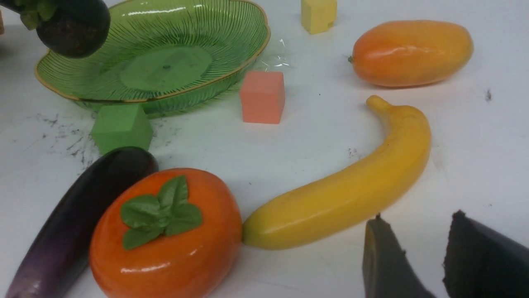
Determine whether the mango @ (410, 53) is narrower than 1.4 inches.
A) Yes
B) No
B
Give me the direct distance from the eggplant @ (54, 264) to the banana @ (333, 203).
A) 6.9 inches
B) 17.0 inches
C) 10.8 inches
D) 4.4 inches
A
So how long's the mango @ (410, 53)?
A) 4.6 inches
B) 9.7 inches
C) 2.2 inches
A
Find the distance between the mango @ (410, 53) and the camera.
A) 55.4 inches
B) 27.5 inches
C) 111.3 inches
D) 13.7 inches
D
